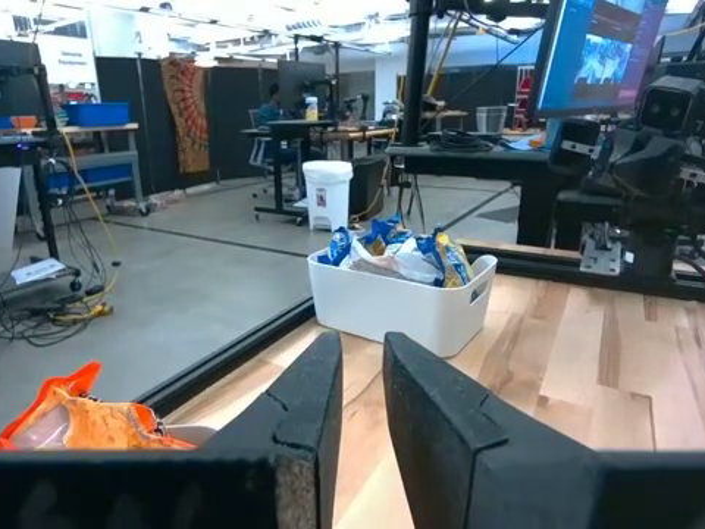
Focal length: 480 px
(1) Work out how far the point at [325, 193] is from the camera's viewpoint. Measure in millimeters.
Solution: about 4163 mm
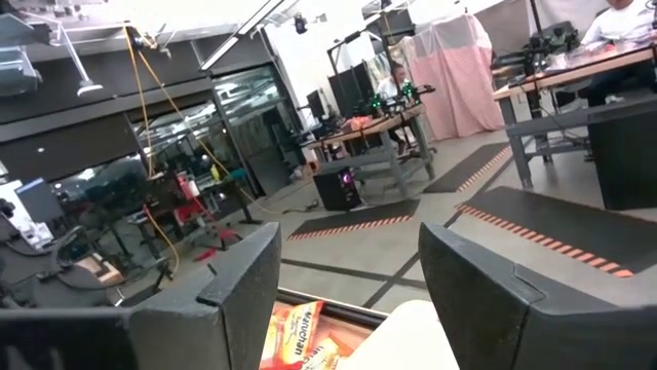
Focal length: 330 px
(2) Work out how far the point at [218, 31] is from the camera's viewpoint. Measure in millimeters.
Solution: about 5319 mm
